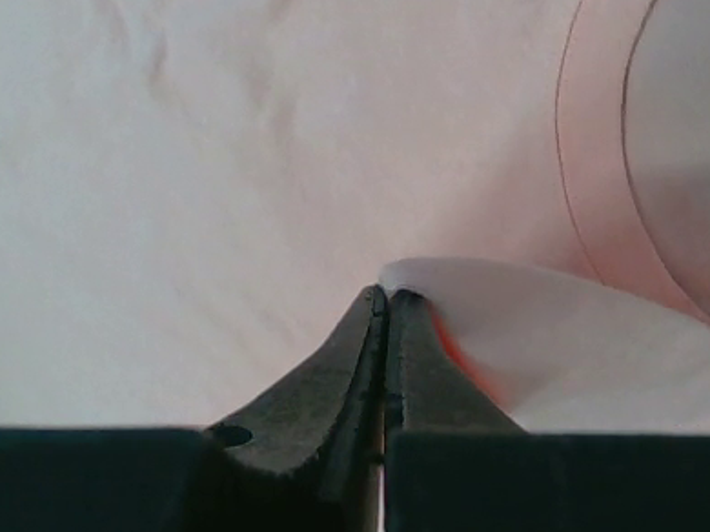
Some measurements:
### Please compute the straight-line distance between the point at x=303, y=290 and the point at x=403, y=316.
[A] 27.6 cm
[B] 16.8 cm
B

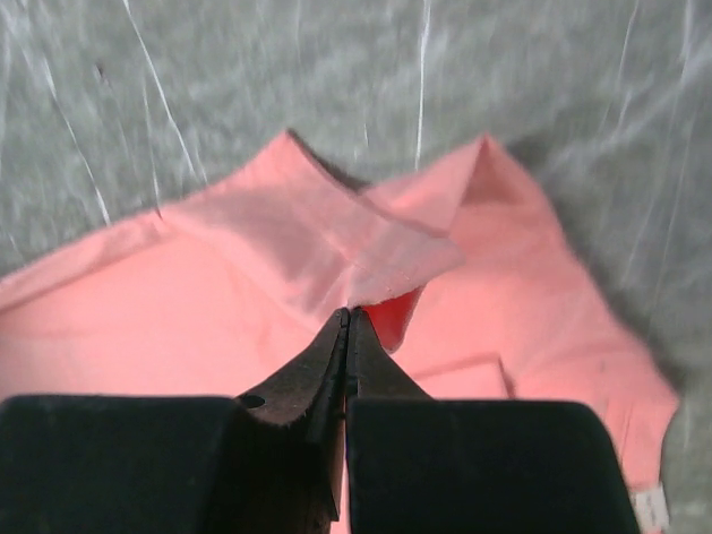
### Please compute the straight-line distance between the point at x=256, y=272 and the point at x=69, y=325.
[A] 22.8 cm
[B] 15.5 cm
A

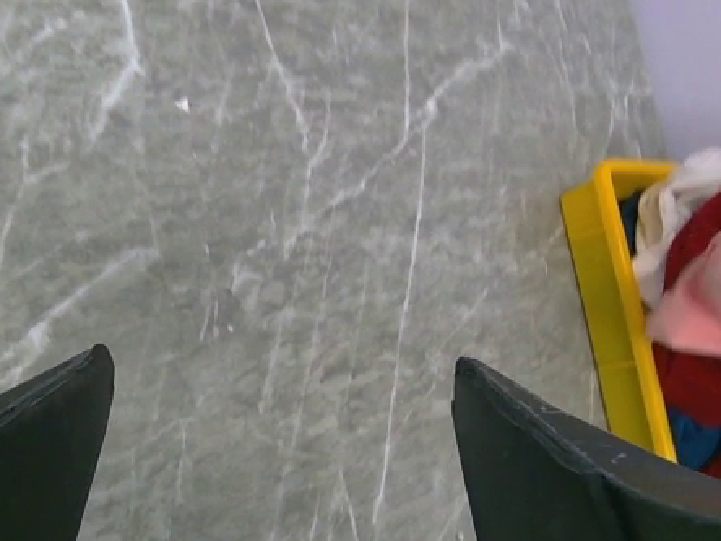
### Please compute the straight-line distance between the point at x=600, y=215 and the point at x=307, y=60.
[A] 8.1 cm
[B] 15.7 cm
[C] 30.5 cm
C

